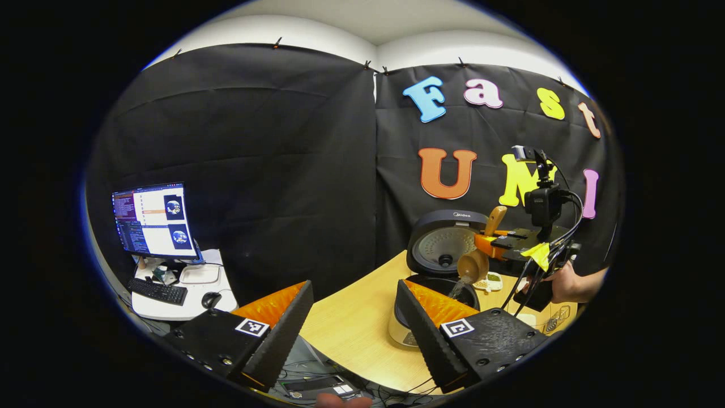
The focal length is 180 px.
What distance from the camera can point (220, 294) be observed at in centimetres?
36.1

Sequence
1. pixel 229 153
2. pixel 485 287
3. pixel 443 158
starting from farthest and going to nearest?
pixel 443 158 → pixel 229 153 → pixel 485 287

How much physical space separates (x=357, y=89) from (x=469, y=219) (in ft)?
3.27

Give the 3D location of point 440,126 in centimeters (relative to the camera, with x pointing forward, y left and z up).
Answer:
(80.8, -42.2, 47.8)

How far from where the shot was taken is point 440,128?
2.662 feet

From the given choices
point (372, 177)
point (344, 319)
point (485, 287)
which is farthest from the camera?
point (372, 177)

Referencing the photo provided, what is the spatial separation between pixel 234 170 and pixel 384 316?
2.733ft

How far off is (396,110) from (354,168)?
1.570ft

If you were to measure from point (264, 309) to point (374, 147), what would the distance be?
1050 mm

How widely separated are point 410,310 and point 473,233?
31.4cm

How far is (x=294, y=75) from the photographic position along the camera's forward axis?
623 millimetres

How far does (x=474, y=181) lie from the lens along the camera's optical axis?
2.505ft

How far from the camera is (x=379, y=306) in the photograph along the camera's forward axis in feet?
1.61

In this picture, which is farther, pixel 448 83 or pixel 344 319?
pixel 448 83

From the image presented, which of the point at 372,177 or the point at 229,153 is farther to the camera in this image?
the point at 372,177

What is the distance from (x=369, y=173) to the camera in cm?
103.0

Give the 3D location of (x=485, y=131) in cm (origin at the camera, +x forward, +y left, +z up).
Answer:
(67.6, -62.6, 42.0)

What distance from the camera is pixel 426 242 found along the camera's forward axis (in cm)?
41.1

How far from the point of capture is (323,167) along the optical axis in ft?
2.84

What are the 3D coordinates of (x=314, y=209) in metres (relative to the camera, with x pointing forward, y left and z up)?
(0.886, 0.232, -0.022)

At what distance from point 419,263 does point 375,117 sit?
3.119 ft

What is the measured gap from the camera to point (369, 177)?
1.03 metres

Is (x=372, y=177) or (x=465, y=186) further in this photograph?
(x=372, y=177)
